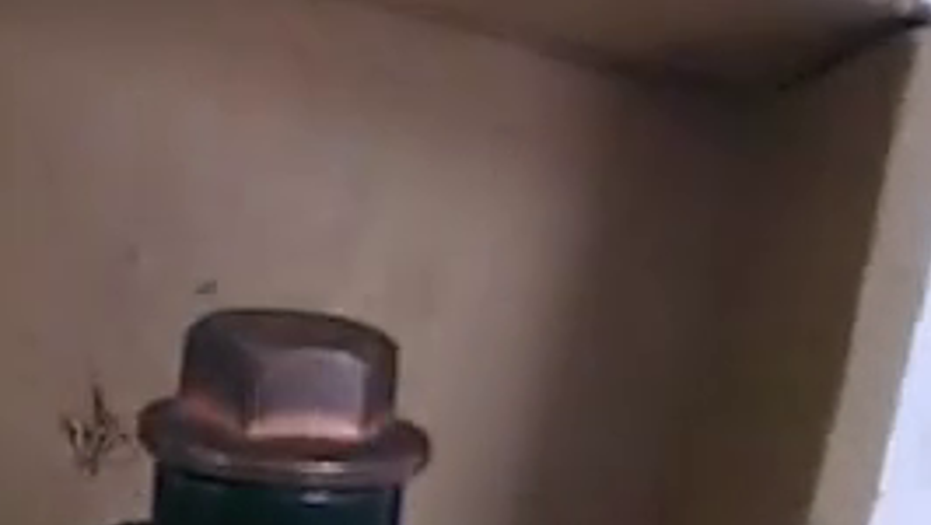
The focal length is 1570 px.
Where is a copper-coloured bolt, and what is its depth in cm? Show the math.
Pixel: (285, 400)
Endpoints: (278, 481), (297, 314)
Apparent size = √((297 − 278)² + (481 − 314)²) = 168 px
True size ≈ 1.3 cm
Distance from the camera = focal length × true size / apparent size = 1570 × 1.3 / 168 = 12.1 cm
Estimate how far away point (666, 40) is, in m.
0.173
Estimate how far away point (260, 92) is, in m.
0.183
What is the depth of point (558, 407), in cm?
18.1
